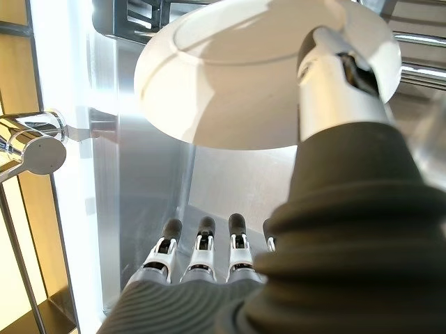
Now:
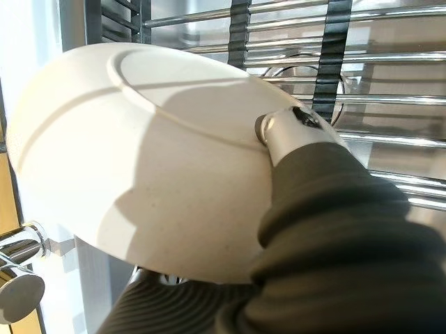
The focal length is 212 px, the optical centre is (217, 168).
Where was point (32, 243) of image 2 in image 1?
[51, 127]
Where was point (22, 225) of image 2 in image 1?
[43, 110]
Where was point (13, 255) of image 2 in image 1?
[38, 130]
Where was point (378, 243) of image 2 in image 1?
on the gripper
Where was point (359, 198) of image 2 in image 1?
on the gripper
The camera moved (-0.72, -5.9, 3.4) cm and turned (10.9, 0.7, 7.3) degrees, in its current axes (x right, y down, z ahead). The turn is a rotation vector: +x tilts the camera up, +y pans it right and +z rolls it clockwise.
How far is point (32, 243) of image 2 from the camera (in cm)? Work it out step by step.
Match in image 1: (51, 127)
Lens distortion: small
Without the rotation = (51, 127) rotated by (-10.9, -0.7, -7.3) degrees = (47, 189)
Parallax in y = 189 - 243 = -54 px
Pixels from centre = 189 - 168 = 21 px
Depth = (focal length * move down - pixels from centre * move ahead) / parallax = (212 * (-5.9) - 21 * 3.4) / (-54) = (-1250.8 - 71.4) / (-54) = -1322.2 / (-54) = 24.5 cm
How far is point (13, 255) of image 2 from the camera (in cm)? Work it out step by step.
Match in image 1: (38, 130)
Lens distortion: small
Without the rotation = (38, 130) rotated by (-10.9, -0.7, -7.3) degrees = (34, 194)
Parallax in y = 194 - 255 = -61 px
Pixels from centre = 194 - 168 = 26 px
Depth = (focal length * move down - pixels from centre * move ahead) / parallax = (212 * (-5.9) - 26 * 3.4) / (-61) = (-1250.8 - 88.4) / (-61) = -1339.2 / (-61) = 22.0 cm
